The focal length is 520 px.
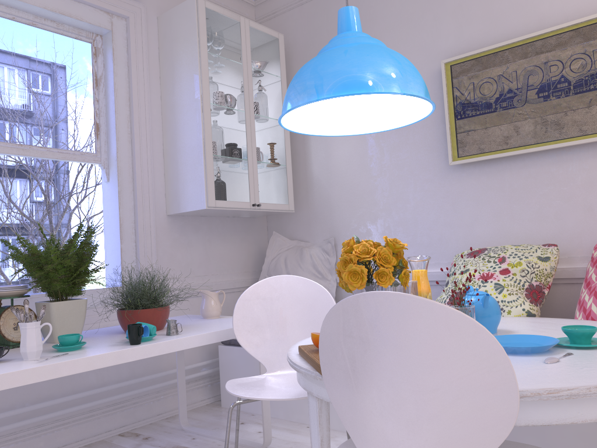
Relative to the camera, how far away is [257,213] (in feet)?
11.8

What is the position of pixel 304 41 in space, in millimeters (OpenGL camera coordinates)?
(41, 1354, -3830)

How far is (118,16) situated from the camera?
3.22m

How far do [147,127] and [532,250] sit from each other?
235 centimetres

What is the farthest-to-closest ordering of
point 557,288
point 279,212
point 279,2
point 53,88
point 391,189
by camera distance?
point 279,2 → point 279,212 → point 391,189 → point 53,88 → point 557,288

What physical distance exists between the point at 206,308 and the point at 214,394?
101 cm

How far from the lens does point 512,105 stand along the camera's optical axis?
2.81m

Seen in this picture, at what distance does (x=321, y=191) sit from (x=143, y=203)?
1241mm

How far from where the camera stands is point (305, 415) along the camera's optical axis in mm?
2838

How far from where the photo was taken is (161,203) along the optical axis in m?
3.30

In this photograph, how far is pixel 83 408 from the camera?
8.95ft

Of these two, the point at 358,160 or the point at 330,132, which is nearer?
the point at 330,132

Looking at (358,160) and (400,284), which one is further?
(358,160)

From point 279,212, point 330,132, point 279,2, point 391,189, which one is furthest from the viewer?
point 279,2

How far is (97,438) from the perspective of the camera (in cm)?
277

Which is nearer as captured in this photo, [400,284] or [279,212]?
[400,284]

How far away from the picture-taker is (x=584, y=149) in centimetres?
265

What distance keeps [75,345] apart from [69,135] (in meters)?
1.55

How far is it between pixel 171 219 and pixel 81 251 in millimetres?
1114

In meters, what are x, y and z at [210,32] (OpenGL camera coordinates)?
(-0.55, 1.19, -3.22)

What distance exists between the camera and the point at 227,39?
333cm

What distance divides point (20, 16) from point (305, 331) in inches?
91.7

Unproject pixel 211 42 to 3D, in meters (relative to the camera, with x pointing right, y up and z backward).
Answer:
(-0.54, 1.13, -3.22)
